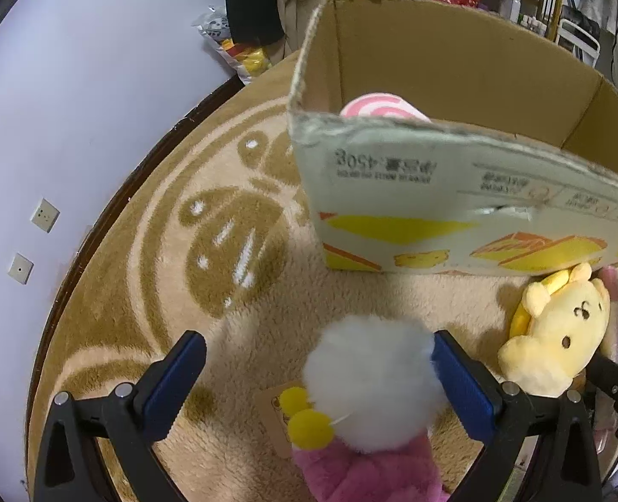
Operator: the depth at pixel (282, 325)? Round it.
Robot: 14 centimetres
Operator: Please tell me the depth of pixel (473, 374) as seen from the camera. Round it.
Robot: 7 centimetres
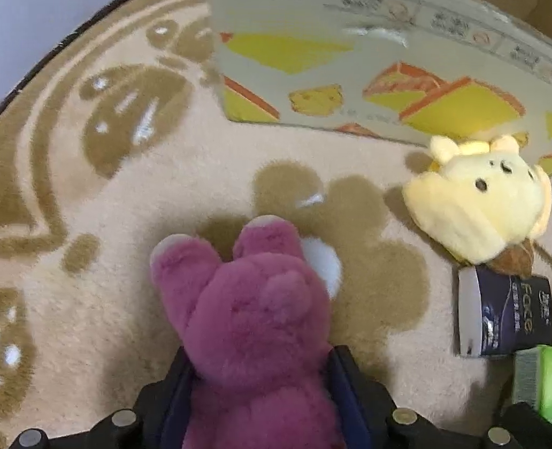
Operator: the depth at pixel (505, 381)? Round it.
Robot: 14 centimetres
Operator: Please tell me the depth of pixel (224, 164) as seen from the camera. Round it.
Robot: 18 centimetres
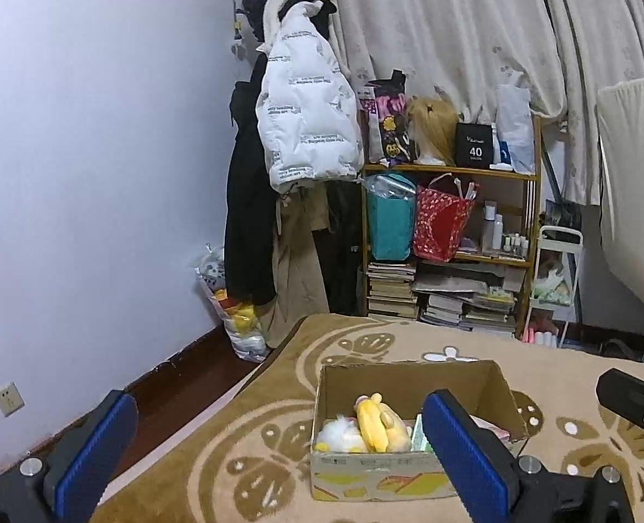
Operator: the depth at pixel (428, 148)? Round it.
Robot: 121 centimetres
Operator: Please tell me the depth of pixel (172, 378) as seen from the camera. Round it.
Robot: 120 centimetres
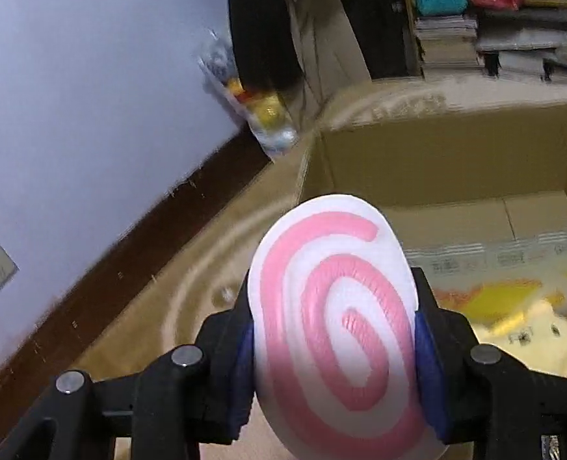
Operator: the depth at pixel (364, 378)? Round it.
Robot: 9 centimetres
Operator: Please tell me the depth of pixel (271, 434) as seen from the camera. Round it.
Robot: 27 centimetres
